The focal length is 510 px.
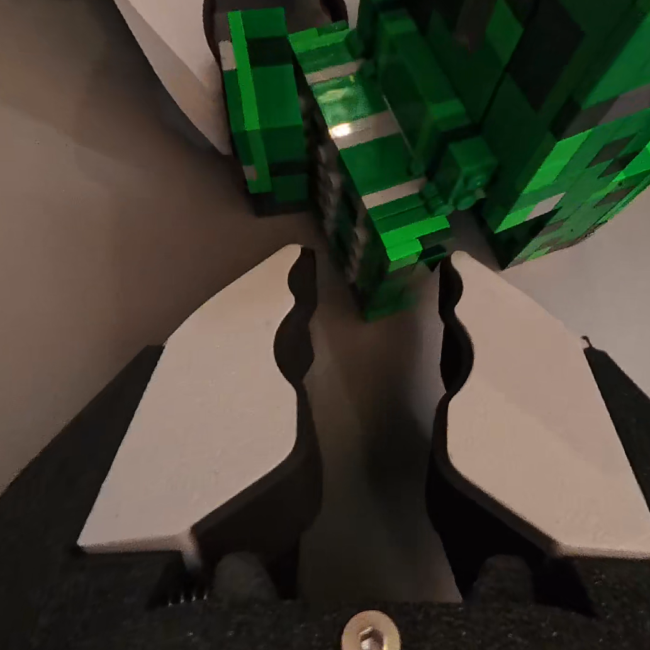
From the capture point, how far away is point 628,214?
166 millimetres

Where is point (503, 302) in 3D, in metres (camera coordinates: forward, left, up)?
(0.102, -0.038, 0.005)

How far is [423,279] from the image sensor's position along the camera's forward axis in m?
0.148

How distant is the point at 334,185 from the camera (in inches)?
4.86

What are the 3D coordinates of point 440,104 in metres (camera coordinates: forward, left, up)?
(0.098, -0.024, 0.045)

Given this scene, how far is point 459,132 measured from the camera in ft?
0.320

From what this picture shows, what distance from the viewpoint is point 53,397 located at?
0.481ft

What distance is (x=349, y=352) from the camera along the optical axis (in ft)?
0.497

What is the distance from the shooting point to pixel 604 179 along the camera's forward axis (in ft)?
0.348

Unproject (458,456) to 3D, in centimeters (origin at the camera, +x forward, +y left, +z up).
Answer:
(7.3, -2.0, -1.9)

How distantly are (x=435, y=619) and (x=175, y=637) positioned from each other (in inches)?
1.01

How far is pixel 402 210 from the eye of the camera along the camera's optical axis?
110 mm

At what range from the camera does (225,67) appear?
11.6 centimetres
